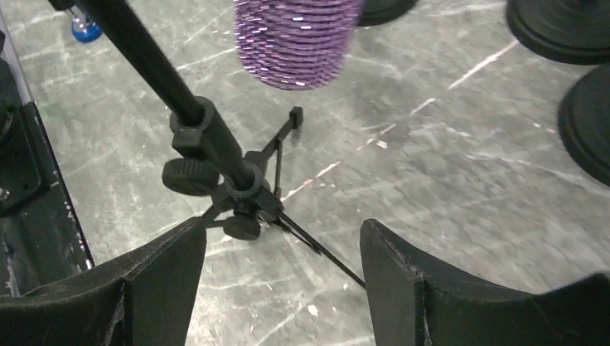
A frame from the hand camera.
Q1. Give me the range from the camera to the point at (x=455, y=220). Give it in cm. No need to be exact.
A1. It's roughly 27cm from the lens.

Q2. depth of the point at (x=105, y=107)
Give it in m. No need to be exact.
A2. 0.36m.

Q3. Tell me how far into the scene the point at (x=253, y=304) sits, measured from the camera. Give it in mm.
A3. The point at (x=253, y=304) sits about 263mm away.

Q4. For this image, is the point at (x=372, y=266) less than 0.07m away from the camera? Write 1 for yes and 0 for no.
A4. 0

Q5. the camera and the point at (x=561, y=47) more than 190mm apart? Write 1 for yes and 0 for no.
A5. 1

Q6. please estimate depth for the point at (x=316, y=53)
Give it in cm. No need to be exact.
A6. Depth: 11cm.

